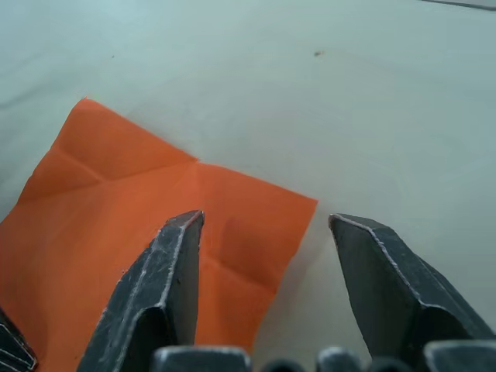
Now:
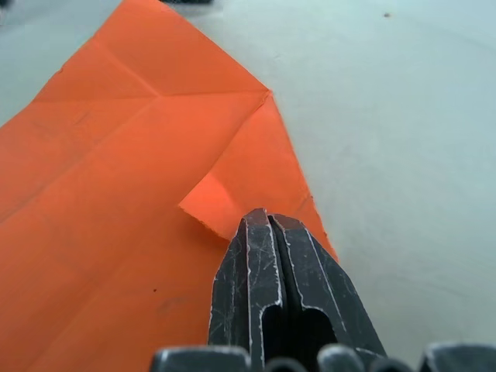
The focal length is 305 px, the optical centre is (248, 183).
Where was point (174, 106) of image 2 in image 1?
[131, 178]
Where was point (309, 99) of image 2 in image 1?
[255, 153]
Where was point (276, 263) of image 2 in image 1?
on the gripper
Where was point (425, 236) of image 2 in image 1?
hidden
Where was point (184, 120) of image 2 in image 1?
[136, 192]
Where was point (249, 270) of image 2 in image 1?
on the gripper
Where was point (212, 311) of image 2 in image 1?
on the gripper
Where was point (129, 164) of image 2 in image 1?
[90, 239]
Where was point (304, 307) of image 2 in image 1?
on the gripper
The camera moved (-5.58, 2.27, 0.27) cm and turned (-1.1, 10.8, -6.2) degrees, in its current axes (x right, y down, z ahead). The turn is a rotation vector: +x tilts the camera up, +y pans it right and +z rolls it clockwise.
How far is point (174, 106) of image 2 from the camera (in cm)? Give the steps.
In image 1: (131, 178)
Lens distortion: small
Corrected for the turn = (131, 178) rotated by (1.1, -10.8, 6.2) degrees = (61, 154)
Shift in x = 61 − 174 = -113 px
Pixels from centre = 61 − 248 = -187 px
Depth = (focal length × move right − pixels from centre × move ahead) / shift = (305 × (-5.58) − (-187) × 0.27) / (-113) = (-1701.9 − (-50.49)) / (-113) = -1651.41 / (-113) = 14.6 cm
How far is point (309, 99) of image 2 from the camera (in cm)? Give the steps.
In image 1: (255, 153)
Lens distortion: small
Corrected for the turn = (255, 153) rotated by (1.1, -10.8, 6.2) degrees = (201, 144)
Shift in x = 201 − 309 = -108 px
Pixels from centre = 201 − 248 = -47 px
Depth = (focal length × move right − pixels from centre × move ahead) / shift = (305 × (-5.58) − (-47) × 0.27) / (-108) = (-1701.9 − (-12.69)) / (-108) = -1689.21 / (-108) = 15.6 cm
